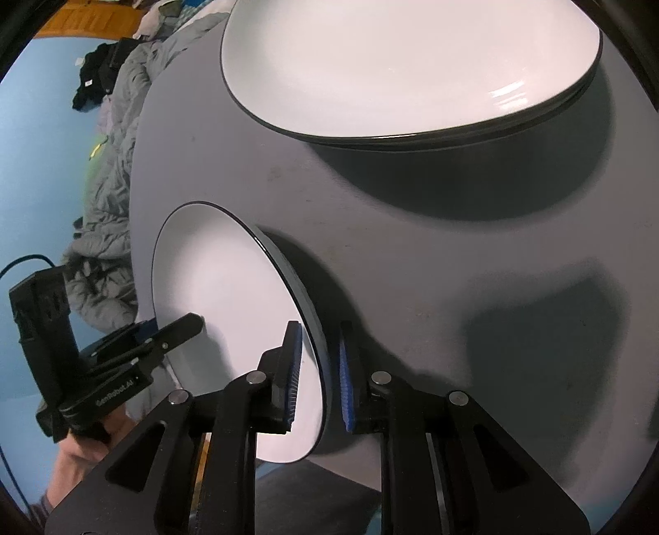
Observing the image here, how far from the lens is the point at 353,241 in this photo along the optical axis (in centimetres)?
11.1

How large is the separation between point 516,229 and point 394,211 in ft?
0.16

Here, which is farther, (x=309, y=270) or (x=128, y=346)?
(x=128, y=346)

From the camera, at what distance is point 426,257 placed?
94 mm

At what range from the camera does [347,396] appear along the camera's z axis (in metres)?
0.07

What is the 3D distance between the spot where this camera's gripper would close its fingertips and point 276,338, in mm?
28

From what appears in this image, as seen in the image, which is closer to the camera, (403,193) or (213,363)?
(403,193)

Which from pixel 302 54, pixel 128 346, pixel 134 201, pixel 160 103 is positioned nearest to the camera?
pixel 302 54

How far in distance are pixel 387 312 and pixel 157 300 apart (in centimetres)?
17.6

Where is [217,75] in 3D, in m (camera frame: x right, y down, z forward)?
(-0.082, -0.154, 0.150)

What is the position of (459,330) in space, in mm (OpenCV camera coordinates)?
(57, 26, 89)

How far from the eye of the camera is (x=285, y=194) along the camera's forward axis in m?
0.13

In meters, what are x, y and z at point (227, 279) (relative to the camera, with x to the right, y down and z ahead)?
(-0.059, 0.008, 0.157)

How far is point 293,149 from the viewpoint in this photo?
0.12 m

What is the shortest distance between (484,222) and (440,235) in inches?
0.73

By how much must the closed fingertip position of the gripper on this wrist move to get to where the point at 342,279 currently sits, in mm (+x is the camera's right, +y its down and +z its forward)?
(10, -30, -13)

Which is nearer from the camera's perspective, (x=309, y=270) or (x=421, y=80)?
(x=421, y=80)

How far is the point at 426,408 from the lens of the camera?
0.07 m

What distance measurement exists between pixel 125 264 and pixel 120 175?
16.92 inches

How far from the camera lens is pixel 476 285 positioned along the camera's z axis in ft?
0.28

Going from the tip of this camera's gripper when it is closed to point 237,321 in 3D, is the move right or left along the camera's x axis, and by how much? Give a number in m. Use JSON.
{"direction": "left", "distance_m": 0.056}

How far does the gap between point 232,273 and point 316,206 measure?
7.1 centimetres

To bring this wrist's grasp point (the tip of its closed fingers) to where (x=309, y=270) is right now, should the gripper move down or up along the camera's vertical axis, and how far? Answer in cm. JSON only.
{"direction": "up", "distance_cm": 3.4}

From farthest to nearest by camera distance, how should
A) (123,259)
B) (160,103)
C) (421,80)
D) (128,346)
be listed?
(123,259)
(160,103)
(128,346)
(421,80)

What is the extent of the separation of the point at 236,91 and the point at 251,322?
130mm

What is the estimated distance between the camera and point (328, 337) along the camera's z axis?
12.7 centimetres

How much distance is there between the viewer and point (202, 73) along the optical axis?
6.34 inches
